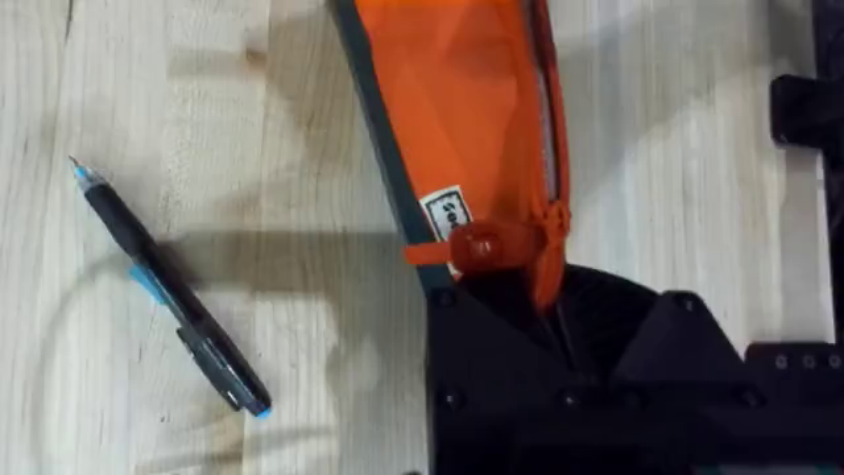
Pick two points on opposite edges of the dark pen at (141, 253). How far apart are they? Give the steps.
Real size ≈ 15.0 cm
Edge pixels: (71, 157), (261, 416)
Size in the image = √((261 − 71)² + (416 − 157)²) = 321 px
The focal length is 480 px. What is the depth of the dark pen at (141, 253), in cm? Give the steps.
Distance from the camera = focal length × real size / size in the image = 480 × 15.0 / 321 = 22.4 cm
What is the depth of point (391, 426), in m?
0.242
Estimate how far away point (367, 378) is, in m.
0.242
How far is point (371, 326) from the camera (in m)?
0.246
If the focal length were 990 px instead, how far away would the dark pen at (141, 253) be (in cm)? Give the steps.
Distance from the camera = focal length × real size / size in the image = 990 × 15.0 / 321 = 46.3 cm
